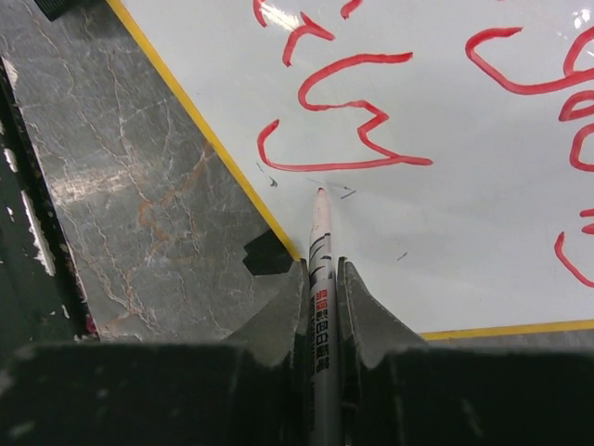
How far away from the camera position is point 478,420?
0.03m

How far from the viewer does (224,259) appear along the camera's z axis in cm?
25.0

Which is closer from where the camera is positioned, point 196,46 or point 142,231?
point 196,46

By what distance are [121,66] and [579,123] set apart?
205 millimetres

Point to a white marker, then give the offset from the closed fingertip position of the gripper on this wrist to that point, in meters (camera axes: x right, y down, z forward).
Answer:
[321,250], offset (-0.002, -0.007, -0.003)

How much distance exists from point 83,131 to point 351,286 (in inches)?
6.69

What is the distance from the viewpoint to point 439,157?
164 millimetres

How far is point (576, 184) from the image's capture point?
0.15 metres

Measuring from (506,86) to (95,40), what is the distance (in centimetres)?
18.6

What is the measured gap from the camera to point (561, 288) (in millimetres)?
179

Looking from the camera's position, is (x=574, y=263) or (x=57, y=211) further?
(x=57, y=211)

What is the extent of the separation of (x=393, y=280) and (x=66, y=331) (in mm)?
187

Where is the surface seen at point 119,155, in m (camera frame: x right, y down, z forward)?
(-0.092, -0.035, 0.218)

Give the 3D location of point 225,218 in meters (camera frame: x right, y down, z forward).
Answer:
(-0.042, -0.002, 0.243)

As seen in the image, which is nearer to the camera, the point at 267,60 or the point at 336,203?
the point at 267,60

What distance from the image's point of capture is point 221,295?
10.12 inches

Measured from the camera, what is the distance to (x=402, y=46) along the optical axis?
0.14 m

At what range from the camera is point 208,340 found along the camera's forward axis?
26.4 centimetres
